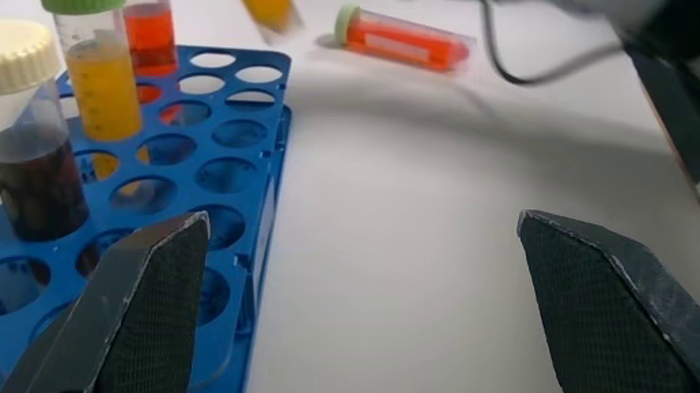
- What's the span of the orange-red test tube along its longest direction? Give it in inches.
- 4.3 inches
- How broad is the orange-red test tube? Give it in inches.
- 1.3 inches
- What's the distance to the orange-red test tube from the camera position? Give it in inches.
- 16.8 inches
